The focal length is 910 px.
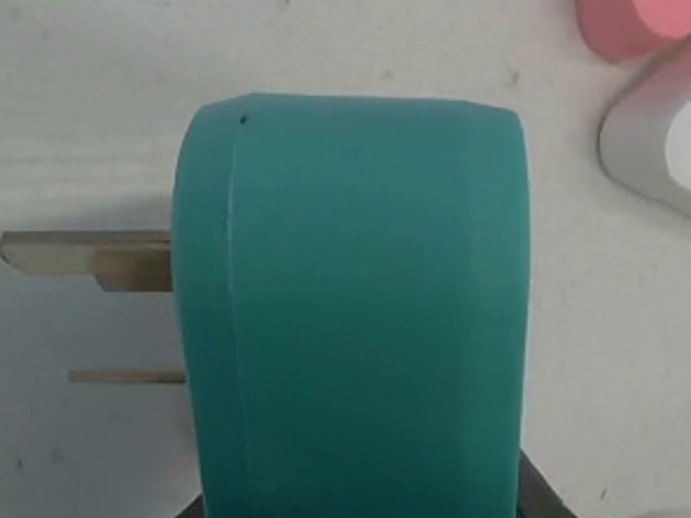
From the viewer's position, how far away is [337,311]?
0.083m

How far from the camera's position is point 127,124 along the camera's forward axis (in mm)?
222

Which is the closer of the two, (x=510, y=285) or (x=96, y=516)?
(x=510, y=285)

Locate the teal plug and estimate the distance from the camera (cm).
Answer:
(358,409), 8.6 cm

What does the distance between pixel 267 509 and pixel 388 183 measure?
0.114 ft

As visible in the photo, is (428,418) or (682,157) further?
(682,157)

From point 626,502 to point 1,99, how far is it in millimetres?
219

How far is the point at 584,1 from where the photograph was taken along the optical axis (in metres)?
0.278

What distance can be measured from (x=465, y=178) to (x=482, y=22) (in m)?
0.197

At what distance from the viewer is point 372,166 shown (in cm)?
8.4

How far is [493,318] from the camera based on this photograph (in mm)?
84

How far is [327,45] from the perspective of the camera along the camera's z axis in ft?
0.806

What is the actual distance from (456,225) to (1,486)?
0.528ft

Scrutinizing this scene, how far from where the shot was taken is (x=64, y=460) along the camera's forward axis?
21.3 centimetres

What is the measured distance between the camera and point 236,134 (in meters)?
0.086

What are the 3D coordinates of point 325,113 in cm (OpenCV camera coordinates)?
(-0.2, -1.4, 8.9)

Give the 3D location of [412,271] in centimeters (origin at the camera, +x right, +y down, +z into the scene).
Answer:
(0.6, 0.1, 8.2)

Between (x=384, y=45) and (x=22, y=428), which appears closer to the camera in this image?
(x=22, y=428)
